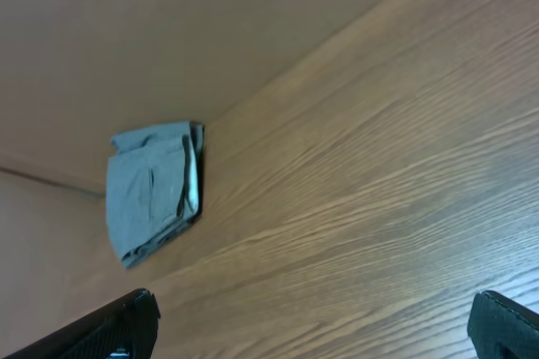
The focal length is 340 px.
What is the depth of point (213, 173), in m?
0.73
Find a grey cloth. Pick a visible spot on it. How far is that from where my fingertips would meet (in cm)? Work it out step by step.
Where the fingertips would meet: pixel (312, 308), depth ≈ 9.5 cm
Grey cloth: pixel (152, 197), depth ≈ 73.1 cm
Ahead = object depth − fingertip depth = 73.1 − 9.5 = 63.6 cm
Right of the fingertips ≈ -35.2 cm
Down from the fingertips ≈ -0.8 cm
Total distance = √(ahead² + right² + down²) = √(63.6² + (-35.2)² + (-0.8)²) = 72.7 cm
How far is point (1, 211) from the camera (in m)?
0.87
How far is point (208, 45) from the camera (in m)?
0.67
